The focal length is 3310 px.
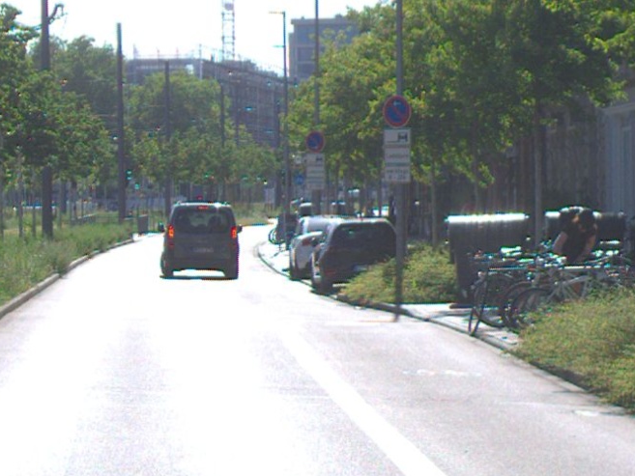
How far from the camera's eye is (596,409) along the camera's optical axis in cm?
2803

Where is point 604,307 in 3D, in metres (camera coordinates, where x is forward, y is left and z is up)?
(36.49, -3.15, -0.76)

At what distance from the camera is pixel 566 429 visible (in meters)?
25.1

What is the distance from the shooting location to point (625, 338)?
32645mm

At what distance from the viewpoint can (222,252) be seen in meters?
79.2

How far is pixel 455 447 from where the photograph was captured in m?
22.8

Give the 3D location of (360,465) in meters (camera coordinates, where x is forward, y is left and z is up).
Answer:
(20.79, -0.27, -1.42)

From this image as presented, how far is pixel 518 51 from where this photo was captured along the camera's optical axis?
56.9 meters

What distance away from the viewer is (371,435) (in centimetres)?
2366

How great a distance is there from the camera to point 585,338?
34.3m

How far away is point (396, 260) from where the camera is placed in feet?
214
